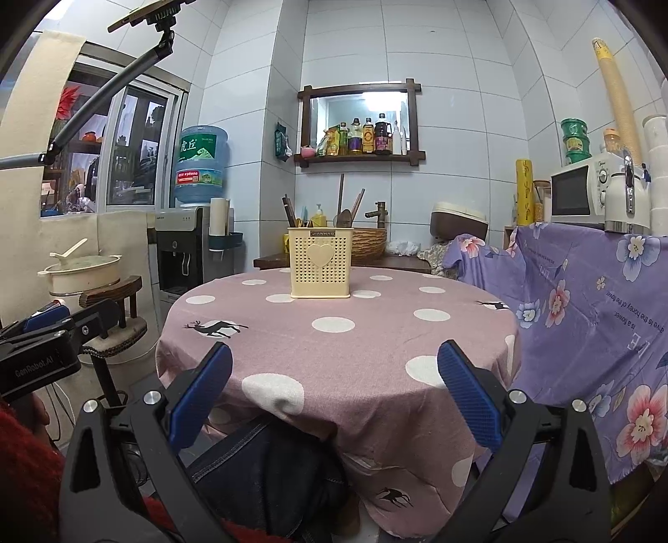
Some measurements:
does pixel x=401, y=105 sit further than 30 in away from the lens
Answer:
Yes.
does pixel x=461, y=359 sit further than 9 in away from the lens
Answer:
No.
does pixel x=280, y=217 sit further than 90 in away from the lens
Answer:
No.
